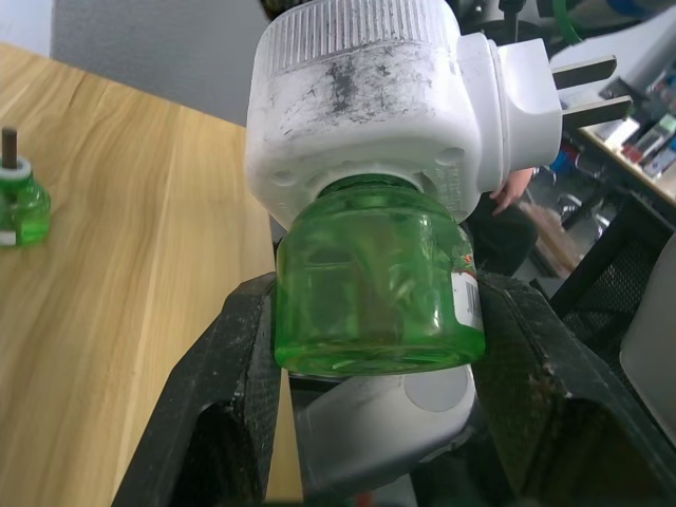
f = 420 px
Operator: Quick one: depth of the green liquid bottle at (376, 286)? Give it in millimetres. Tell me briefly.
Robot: In this image, the depth of the green liquid bottle at (376, 286) is roughly 70 millimetres.
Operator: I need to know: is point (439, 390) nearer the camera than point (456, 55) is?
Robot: nope
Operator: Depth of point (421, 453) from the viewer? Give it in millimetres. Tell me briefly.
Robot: Looking through the camera, point (421, 453) is about 349 millimetres away.
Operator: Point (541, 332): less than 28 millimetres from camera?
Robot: nope
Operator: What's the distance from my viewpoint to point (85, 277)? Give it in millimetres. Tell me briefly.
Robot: Point (85, 277) sits 271 millimetres from the camera.
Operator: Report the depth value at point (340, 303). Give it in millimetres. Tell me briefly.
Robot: The camera is separated from point (340, 303) by 70 millimetres.
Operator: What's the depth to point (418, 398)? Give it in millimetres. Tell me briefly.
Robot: Measured from the camera, point (418, 398) is 354 millimetres away.
